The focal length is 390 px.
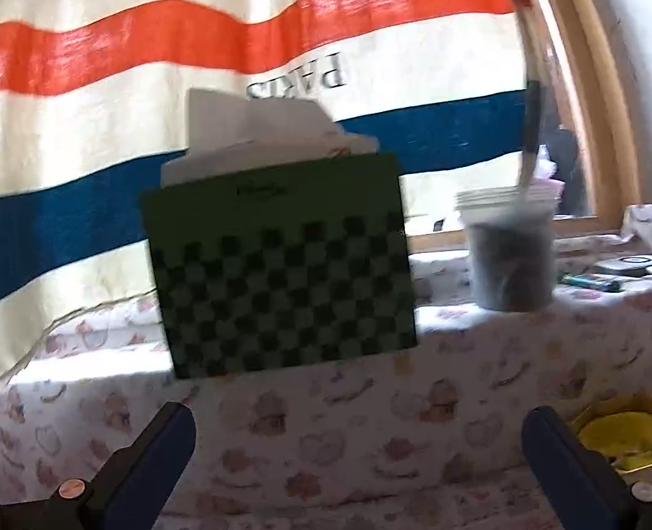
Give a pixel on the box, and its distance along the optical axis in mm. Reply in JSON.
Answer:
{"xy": [636, 434], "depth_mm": 233}

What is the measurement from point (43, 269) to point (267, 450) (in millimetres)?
224

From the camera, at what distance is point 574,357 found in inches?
10.72

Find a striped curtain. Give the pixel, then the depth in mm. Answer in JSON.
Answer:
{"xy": [167, 30], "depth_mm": 265}

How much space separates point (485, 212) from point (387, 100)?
5.16 inches

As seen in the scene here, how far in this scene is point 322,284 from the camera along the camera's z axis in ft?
0.796

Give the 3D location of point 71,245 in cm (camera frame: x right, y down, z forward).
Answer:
(-19.9, -1.9, 25.7)

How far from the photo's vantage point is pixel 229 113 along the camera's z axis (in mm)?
283

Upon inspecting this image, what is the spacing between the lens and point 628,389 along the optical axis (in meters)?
0.277

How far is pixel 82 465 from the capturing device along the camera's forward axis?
0.271m

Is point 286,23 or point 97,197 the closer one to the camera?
point 97,197

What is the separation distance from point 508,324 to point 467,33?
244 mm

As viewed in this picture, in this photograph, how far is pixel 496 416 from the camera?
0.908 feet

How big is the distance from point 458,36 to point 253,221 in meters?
0.229

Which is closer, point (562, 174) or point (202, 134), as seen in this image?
point (202, 134)

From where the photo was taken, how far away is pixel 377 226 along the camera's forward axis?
0.240 meters

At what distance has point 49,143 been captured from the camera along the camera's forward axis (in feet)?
0.780

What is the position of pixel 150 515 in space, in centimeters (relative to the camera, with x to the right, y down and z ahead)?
(-4.3, 5.7, 7.1)

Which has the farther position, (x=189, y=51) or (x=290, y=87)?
(x=290, y=87)
